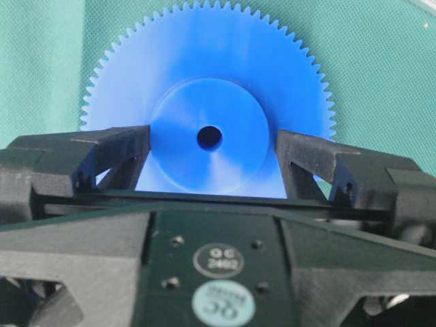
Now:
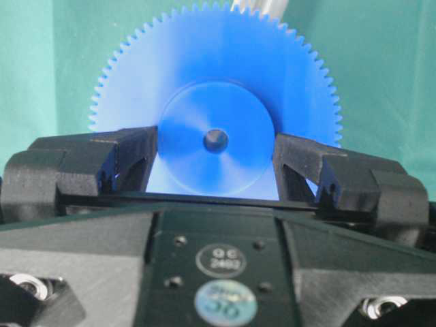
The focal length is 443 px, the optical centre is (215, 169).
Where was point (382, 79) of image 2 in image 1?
out of view
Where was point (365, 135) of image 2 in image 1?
out of view
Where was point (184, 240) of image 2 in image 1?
moved
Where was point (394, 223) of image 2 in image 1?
moved
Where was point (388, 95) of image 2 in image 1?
out of view
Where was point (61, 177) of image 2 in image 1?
moved
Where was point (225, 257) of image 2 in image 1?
moved
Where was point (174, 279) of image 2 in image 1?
on the gripper
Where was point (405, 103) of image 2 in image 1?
out of view
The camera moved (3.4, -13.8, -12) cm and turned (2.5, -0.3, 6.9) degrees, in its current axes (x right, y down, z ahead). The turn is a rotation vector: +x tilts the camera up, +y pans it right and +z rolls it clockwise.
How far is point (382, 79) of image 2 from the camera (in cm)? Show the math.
In image 1: out of view, so can't triangulate
Depth: about 30.1 cm
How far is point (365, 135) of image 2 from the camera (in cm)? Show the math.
In image 1: out of view, so can't triangulate
Depth: about 30.9 cm
